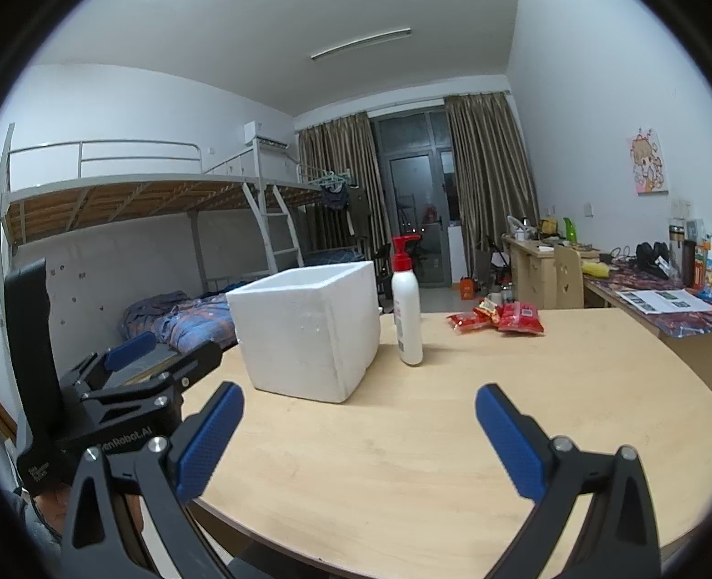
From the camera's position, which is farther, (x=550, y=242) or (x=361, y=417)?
(x=550, y=242)

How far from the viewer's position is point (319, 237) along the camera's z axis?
13.998ft

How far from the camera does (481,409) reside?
0.321 ft

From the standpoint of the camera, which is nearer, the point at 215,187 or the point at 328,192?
the point at 215,187

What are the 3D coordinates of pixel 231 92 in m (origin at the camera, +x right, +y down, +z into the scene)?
(-1.636, -2.628, 2.728)

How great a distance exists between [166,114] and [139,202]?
1.346 m

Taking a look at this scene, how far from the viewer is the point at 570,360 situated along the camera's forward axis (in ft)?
1.073

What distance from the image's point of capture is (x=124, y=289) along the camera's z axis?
172.1 cm

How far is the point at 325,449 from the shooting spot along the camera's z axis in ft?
0.867

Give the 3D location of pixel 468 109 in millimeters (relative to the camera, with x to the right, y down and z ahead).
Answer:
(1512, -2469, 2987)

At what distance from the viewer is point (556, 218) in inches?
90.57

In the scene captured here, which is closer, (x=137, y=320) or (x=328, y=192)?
(x=137, y=320)

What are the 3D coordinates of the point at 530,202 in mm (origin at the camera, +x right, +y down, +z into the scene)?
(2246, -1152, 2970)

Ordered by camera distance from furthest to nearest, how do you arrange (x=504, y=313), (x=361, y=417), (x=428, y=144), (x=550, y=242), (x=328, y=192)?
(x=428, y=144) → (x=328, y=192) → (x=550, y=242) → (x=504, y=313) → (x=361, y=417)

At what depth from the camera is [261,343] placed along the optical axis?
0.368 meters

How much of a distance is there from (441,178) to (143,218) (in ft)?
11.895

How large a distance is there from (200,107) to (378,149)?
2562 mm

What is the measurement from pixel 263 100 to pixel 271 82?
0.459 m

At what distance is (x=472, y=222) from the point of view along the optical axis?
335.5 centimetres

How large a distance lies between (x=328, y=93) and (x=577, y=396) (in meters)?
4.396

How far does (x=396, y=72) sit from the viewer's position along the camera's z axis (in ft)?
9.556

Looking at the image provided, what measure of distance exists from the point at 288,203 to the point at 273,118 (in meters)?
1.494

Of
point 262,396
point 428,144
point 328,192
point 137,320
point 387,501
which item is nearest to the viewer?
point 387,501
